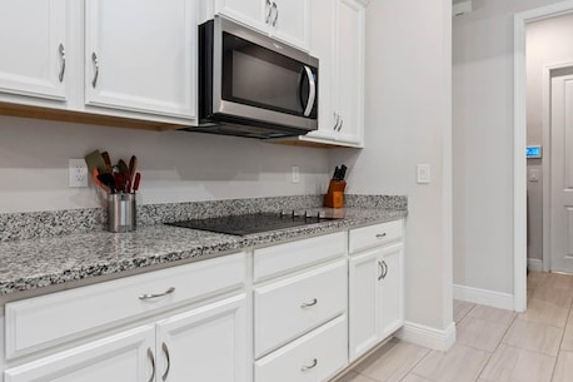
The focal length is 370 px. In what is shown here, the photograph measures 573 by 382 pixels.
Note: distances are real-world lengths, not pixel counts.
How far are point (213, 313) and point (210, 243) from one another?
236 millimetres

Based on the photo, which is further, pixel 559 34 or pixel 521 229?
pixel 559 34

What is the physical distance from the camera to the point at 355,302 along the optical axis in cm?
202

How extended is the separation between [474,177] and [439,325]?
147 cm

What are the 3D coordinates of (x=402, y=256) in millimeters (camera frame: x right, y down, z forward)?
(747, 424, 2500)

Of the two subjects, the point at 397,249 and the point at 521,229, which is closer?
the point at 397,249

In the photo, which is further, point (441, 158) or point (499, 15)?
point (499, 15)

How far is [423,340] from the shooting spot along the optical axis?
2.49 m

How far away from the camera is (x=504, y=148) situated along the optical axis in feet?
10.4

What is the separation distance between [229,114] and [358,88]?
1398mm

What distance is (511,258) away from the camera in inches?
125

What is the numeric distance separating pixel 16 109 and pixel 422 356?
2478mm

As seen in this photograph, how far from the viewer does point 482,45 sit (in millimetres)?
3274

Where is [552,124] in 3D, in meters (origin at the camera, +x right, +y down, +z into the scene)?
(2.90, -0.74, 4.32)

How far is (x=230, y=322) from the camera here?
1.31m

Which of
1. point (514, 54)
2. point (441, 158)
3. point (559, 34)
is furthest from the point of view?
point (559, 34)

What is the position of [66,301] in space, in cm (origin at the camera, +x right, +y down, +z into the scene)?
(-55, 28, 88)

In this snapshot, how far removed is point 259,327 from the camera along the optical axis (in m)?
1.42

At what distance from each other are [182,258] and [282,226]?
606 millimetres

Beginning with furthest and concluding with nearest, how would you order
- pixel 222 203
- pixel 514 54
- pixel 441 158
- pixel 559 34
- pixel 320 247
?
pixel 559 34 > pixel 514 54 > pixel 441 158 > pixel 222 203 > pixel 320 247

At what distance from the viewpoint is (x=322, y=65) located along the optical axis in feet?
7.63

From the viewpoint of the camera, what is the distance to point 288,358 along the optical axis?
1557 mm

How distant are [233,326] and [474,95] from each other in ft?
9.82
